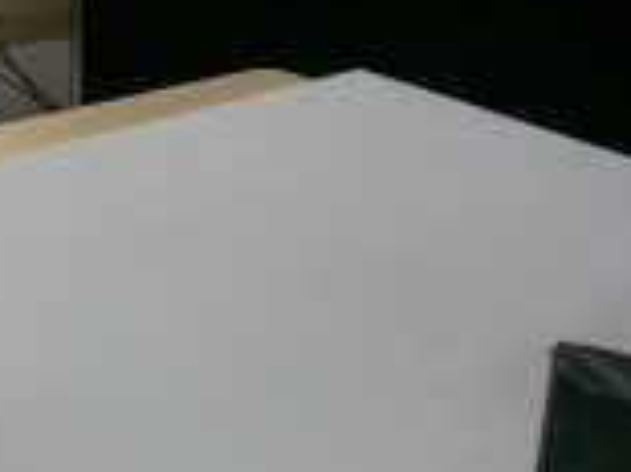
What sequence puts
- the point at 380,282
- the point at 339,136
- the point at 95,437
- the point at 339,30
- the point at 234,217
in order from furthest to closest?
1. the point at 339,30
2. the point at 339,136
3. the point at 234,217
4. the point at 380,282
5. the point at 95,437

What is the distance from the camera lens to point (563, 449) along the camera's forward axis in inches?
3.91

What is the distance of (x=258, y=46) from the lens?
5.102 ft

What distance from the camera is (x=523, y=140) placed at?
0.654m

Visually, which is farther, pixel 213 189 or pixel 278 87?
pixel 278 87

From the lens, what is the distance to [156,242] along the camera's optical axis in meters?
0.442

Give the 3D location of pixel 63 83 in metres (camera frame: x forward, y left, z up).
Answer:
(2.042, 0.593, 0.358)

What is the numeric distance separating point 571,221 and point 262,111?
0.230 meters

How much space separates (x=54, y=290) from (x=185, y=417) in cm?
10.5

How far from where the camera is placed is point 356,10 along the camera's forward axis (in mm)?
1366

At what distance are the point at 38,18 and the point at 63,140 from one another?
1.440 metres

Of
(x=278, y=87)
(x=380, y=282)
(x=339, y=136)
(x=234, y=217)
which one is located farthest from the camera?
(x=278, y=87)

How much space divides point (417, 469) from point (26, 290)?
0.616ft

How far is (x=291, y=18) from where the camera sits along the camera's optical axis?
1.475 meters

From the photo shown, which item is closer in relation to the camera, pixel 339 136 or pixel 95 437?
pixel 95 437

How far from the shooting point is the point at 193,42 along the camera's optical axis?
158.9 cm

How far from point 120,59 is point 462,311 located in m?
1.355

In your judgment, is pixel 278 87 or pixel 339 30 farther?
pixel 339 30

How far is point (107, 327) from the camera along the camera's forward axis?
36.7cm

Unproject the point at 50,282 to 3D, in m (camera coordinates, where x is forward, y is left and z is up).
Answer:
(0.392, 0.122, -0.021)

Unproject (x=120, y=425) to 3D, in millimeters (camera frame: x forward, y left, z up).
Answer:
(310, 71, -69)

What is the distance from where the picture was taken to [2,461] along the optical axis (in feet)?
0.929

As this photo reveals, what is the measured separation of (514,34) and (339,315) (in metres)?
0.842
